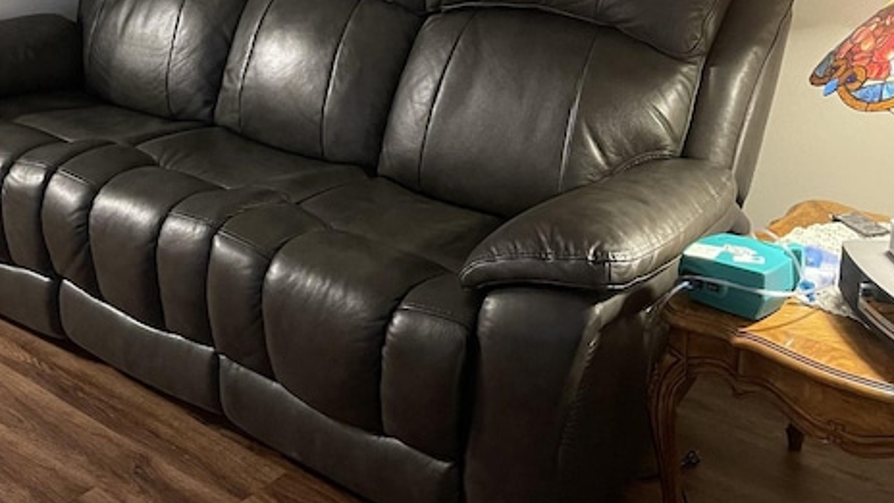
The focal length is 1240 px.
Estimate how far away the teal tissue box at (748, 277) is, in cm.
204.9
